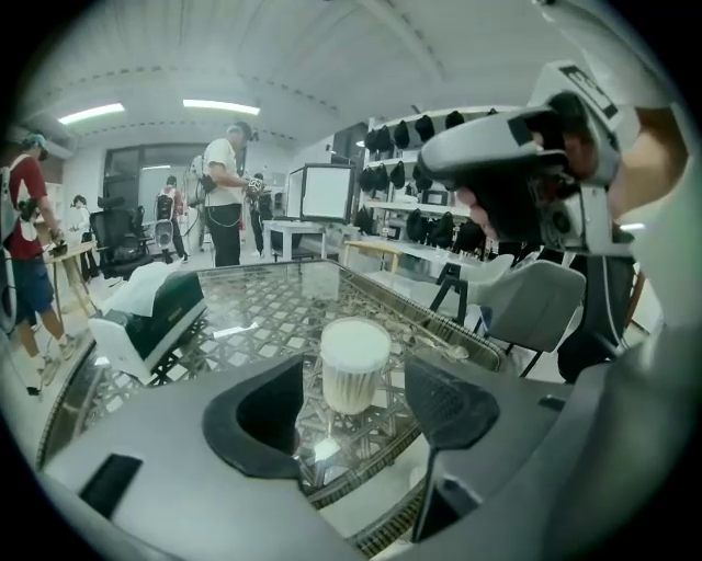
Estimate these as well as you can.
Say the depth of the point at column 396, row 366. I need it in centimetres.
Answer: The camera is 21.6 cm from the point at column 396, row 366.
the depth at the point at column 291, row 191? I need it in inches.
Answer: That's 56.2 in.
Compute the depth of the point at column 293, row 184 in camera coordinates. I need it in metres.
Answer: Approximately 1.393 m.
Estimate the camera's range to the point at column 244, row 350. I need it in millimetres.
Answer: Roughly 202 mm.
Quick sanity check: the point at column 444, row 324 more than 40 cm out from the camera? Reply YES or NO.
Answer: NO
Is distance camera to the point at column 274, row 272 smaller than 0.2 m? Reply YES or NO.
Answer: NO
